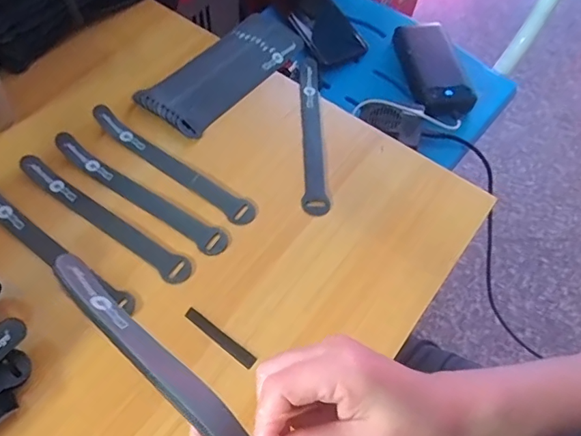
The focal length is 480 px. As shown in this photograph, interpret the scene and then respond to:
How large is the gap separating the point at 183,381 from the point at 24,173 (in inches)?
12.41

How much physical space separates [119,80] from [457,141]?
0.43m

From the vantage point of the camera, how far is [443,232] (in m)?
0.46

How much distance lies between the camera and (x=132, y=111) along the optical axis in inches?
20.16

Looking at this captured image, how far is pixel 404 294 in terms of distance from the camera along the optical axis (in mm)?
423

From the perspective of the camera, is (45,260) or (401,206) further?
(401,206)

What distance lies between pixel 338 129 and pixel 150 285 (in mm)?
258

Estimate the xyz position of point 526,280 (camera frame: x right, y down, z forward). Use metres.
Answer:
(0.522, 0.139, 1.079)

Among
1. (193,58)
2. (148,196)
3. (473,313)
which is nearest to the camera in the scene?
(148,196)

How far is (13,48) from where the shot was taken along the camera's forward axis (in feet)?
1.77

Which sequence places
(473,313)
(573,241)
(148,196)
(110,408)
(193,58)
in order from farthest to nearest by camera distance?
(573,241) > (473,313) > (193,58) > (148,196) > (110,408)

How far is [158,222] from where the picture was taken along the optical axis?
1.449 feet

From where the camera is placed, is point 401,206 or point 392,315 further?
point 401,206

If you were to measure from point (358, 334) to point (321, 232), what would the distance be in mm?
103

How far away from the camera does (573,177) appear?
4.421ft

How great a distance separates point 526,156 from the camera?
1.31 metres

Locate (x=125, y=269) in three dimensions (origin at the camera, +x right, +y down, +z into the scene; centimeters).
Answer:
(-14.7, 4.6, 41.7)

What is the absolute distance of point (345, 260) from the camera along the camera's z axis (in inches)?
17.08

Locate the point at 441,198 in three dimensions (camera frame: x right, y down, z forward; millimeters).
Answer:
(150, -19, 487)

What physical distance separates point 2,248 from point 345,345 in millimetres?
343

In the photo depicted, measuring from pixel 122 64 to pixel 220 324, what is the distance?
34.1 centimetres

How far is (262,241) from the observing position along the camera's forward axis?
0.44m

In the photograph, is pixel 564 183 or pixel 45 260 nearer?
pixel 45 260
